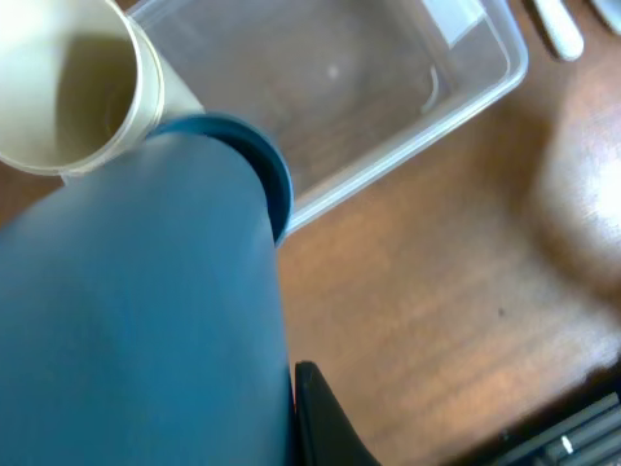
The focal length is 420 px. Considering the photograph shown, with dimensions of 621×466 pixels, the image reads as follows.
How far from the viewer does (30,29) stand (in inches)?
7.74

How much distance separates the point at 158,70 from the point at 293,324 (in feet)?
0.874

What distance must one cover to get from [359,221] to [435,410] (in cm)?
20.0

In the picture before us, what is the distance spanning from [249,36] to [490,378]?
39.3 centimetres

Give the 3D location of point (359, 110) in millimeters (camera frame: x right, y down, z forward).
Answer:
(44, -111, 385)

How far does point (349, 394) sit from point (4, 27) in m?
0.383

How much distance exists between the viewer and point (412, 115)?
385mm

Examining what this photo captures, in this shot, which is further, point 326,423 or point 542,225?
point 542,225

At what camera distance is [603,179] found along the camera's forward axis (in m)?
0.391

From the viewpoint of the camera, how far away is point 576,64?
1.250 feet

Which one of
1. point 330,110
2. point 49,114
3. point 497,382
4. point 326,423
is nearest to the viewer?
point 326,423

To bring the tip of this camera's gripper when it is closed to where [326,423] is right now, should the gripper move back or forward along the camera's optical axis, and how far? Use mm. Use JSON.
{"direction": "back", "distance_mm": 30}

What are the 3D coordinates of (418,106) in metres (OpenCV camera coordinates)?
(0.097, -0.114, 0.384)

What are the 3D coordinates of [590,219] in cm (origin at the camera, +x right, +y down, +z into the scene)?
(25.8, -1.2, 39.5)

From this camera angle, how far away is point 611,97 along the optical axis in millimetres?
384

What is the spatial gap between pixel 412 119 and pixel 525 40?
12.1cm

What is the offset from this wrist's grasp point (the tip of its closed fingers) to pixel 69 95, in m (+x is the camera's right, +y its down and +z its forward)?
(-0.137, -0.115, 0.145)

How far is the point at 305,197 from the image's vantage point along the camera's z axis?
0.392 metres

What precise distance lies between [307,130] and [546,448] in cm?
37.3

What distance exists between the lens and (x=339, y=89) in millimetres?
383

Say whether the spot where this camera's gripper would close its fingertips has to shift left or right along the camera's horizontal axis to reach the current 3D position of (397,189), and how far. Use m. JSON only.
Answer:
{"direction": "right", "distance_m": 0.085}

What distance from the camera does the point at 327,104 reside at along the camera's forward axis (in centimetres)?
38.4

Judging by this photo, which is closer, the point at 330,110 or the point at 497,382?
the point at 330,110

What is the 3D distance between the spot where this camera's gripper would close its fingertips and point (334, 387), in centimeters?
33.9

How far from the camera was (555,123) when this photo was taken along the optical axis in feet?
1.267

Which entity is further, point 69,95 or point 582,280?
point 582,280

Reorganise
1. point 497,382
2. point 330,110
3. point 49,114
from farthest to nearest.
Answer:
point 497,382, point 330,110, point 49,114
